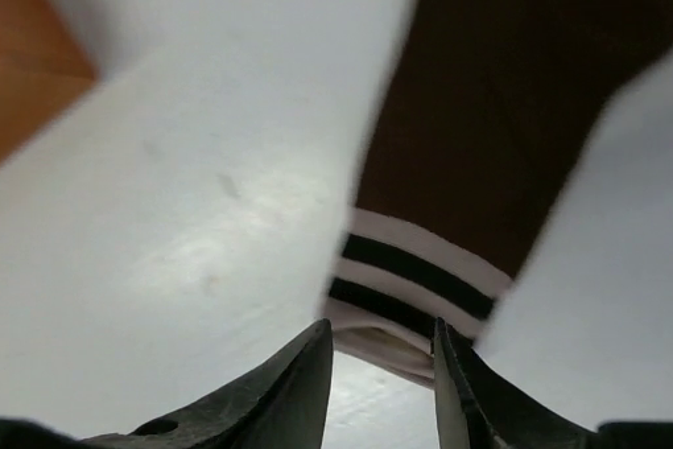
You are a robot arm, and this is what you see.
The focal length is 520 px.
fingertips—the dark brown sock at [519, 49] distance?
Answer: ~4.5 inches
Can you tell me the distance from the gripper's fingers to the striped cuff at [403, 277]?
Answer: ~2.8 inches
